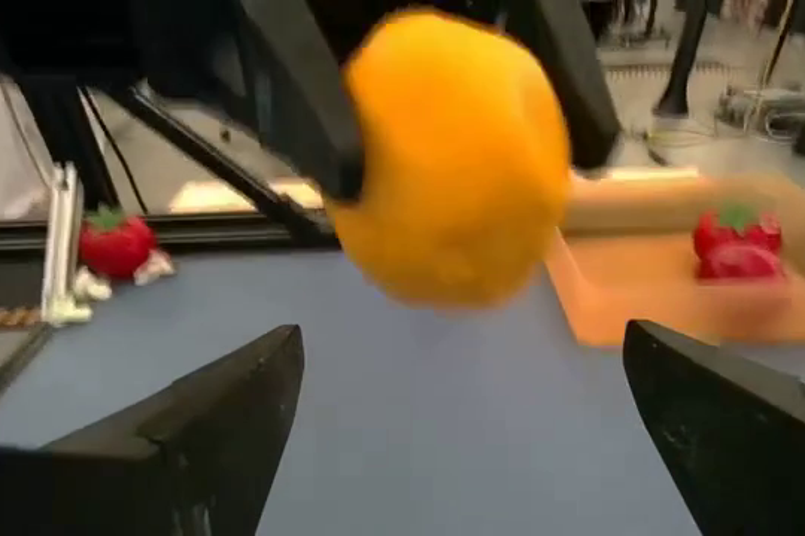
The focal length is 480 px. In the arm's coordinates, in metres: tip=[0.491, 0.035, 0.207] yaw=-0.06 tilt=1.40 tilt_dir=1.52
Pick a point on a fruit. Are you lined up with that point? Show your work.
Fruit: pixel (453, 157)
Where the gripper would land if lowered straight down: (456, 350)
Gap right in the picture ≈ -0.003 m
Gap up in the picture ≈ -0.008 m, after correcting for the viewing angle (in raw pixels, the point is above the landing spot)
Picture right, in the arm's axes = (cos(yaw), sin(yaw)) = (cos(-0.06), sin(-0.06)) = (0.998, -0.060)
Picture up, in the arm's axes = (-sin(yaw), cos(yaw)) = (0.060, 0.998)
Move = gap right × picture right + gap up × picture up = -0.003 × (0.998, -0.060) + (-0.008) × (0.060, 0.998) = (-0.003, -0.008) m
Goal = tip + move = (0.491, 0.035) + (-0.003, -0.008) = (0.488, 0.027) m
Distance to move = √((-0.003)² + (-0.008)²) = 0.009 m
Lined up (within 0.02 m)? 0.009 < 0.02, so yes
